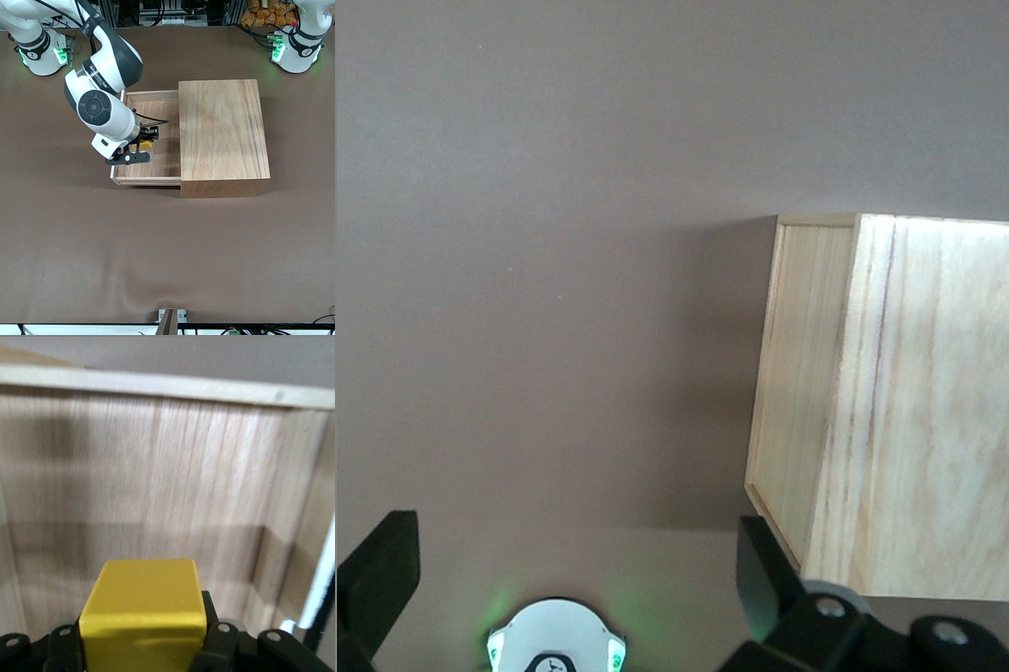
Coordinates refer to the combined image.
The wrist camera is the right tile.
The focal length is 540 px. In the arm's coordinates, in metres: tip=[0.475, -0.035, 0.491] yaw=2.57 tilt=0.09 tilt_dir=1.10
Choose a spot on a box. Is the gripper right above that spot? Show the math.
Box: at (917, 421)
Spot straight below the gripper: (600, 321)
Offset right in the picture ~ 0.272 m
Offset up in the picture ~ -0.065 m
Picture right, in the arm's axes = (cos(yaw), sin(yaw)) = (cos(2.57), sin(2.57)) = (-0.841, 0.541)
Picture up, in the arm's axes = (-sin(yaw), cos(yaw)) = (-0.541, -0.841)
Move = offset right * picture right + offset up * picture up = 0.272 * (-0.841, 0.541) + (-0.065) * (-0.541, -0.841) = (-0.194, 0.202) m
New position = tip + move = (0.475, -0.035) + (-0.194, 0.202) = (0.281, 0.167) m
Length of the move = sqrt((-0.194)**2 + 0.202**2) = 0.280 m
Lined up (within 0.02 m)? 0.280 >= 0.02, so no
